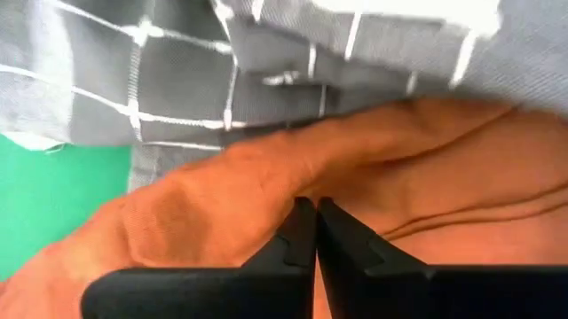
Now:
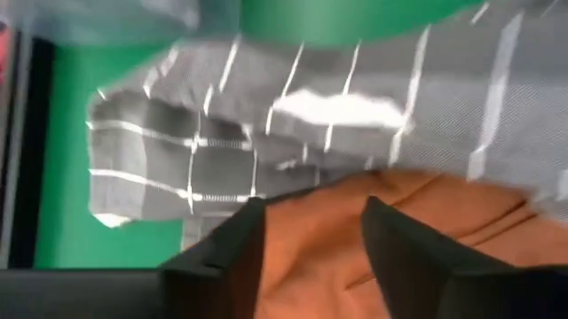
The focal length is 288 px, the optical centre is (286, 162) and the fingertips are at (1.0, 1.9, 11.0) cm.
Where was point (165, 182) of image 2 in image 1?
[101, 92]
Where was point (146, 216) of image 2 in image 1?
[77, 139]
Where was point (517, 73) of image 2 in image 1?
out of view
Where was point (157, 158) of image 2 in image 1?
[87, 52]
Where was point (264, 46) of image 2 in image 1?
out of view
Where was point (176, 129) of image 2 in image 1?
[114, 9]
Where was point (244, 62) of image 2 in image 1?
out of view
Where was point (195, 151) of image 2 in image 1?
[144, 43]
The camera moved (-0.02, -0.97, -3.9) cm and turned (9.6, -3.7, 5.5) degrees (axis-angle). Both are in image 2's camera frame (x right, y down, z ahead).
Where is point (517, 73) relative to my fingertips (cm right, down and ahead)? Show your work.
Same point in image 1: out of view, so can't triangulate
Estimated depth ≈ 9.4 cm
Right of the camera = (x − centre x) × depth / focal length = (517 − 286) × 9.4 / 288 = 7.5 cm
Down from the camera = (y − centre y) × depth / focal length = (73 − 162) × 9.4 / 288 = -2.9 cm
Offset = (right, down, depth) − fingertips = (7.5, -2.9, 9.4) − (1.0, 1.9, 11.0) = (6.5, -4.8, -1.6) cm
If I closed now, would that point be between the fingertips? no
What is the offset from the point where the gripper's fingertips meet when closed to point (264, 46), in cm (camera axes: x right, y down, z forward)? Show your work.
Same point in image 1: out of view, so can't triangulate
Estimated depth ≈ 12.7 cm
Right of the camera = (x − centre x) × depth / focal length = (264 − 286) × 12.7 / 288 = -1.0 cm
Down from the camera = (y − centre y) × depth / focal length = (46 − 162) × 12.7 / 288 = -5.1 cm
Offset = (right, down, depth) − fingertips = (-1.0, -5.1, 12.7) − (1.0, 1.9, 11.0) = (-2.0, -7.0, 1.7) cm
If I closed now, would that point be between the fingertips? no
